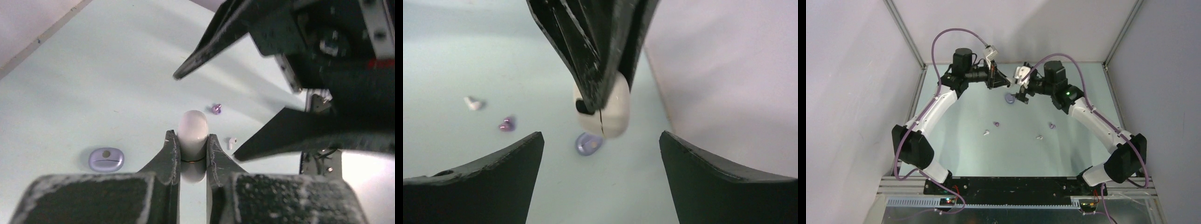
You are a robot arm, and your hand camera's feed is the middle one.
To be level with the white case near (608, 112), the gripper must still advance 0.5 cm.
